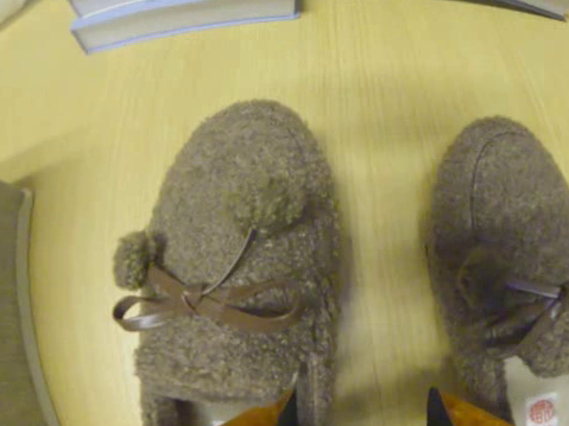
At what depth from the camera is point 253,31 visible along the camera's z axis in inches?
9.82

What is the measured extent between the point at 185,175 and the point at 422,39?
0.675 ft

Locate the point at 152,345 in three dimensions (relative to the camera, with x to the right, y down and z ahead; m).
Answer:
(-0.049, 0.050, 0.124)

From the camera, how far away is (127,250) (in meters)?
0.13

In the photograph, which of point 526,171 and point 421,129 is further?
point 421,129

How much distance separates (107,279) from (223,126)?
108 millimetres

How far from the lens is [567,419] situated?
12.6cm

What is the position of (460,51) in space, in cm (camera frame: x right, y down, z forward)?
(11.8, -14.1, 24.3)

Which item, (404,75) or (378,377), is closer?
(378,377)

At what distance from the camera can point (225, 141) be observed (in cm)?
16.0

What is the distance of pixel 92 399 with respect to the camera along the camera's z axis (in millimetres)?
171

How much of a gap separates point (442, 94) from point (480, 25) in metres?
0.11

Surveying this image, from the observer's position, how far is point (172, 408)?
0.417 ft

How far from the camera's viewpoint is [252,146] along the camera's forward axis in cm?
15.6

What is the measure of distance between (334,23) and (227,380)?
0.862 ft

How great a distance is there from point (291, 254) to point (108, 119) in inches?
6.74

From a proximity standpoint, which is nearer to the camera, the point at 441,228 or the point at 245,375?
the point at 245,375

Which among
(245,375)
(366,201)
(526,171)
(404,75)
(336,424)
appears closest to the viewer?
(245,375)

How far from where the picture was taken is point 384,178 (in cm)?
20.5

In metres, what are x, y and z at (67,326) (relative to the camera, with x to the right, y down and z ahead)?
(-0.124, 0.064, 0.183)

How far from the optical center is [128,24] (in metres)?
0.23

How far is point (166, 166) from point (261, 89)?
0.08m

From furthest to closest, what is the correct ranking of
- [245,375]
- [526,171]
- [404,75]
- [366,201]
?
[404,75]
[366,201]
[526,171]
[245,375]
